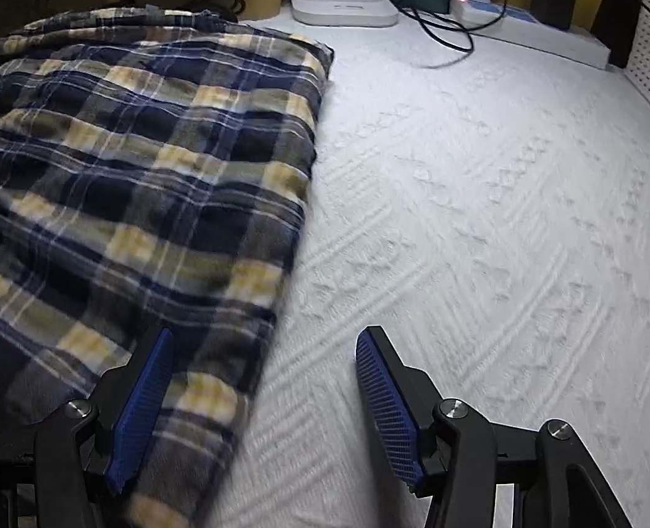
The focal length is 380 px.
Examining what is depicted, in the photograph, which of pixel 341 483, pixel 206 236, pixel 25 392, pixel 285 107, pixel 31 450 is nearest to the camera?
pixel 31 450

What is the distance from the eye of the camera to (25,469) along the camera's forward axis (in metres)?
0.05

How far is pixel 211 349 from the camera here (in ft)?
0.36

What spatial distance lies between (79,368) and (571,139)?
0.984ft

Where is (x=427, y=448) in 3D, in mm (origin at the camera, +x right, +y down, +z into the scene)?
(24, 40, 75)

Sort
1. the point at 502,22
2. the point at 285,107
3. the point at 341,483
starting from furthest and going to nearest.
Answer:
the point at 502,22, the point at 285,107, the point at 341,483

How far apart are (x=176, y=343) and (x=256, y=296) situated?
0.100 feet

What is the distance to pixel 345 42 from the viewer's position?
27.8cm

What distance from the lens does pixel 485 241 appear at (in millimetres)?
162

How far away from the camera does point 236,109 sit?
6.39 inches

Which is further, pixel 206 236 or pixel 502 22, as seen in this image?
pixel 502 22

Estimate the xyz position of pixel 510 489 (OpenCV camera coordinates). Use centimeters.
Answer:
(6.7, 7.8, 10.4)

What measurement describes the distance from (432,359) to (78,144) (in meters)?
0.17

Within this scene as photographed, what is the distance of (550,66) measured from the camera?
0.945 ft

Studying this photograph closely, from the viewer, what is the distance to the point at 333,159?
0.618ft

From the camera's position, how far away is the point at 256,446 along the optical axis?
0.11m

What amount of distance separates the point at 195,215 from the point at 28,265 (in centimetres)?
6.7

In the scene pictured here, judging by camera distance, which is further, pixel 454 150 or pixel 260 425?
pixel 454 150

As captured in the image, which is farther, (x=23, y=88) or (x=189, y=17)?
(x=189, y=17)

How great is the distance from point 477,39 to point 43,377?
0.41 metres

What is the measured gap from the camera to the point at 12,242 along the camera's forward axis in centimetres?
10.6

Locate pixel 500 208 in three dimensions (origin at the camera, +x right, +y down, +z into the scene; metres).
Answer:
(0.088, -0.026, 0.174)

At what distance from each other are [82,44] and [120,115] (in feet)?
0.24
